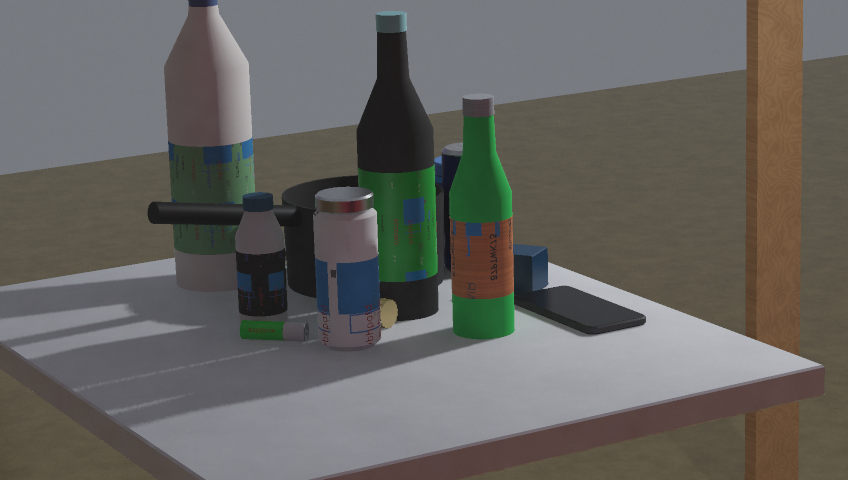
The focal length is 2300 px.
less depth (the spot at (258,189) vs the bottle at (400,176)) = bottle at (400,176)
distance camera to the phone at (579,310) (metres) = 2.26
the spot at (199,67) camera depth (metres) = 2.35
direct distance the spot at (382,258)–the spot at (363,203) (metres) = 0.13
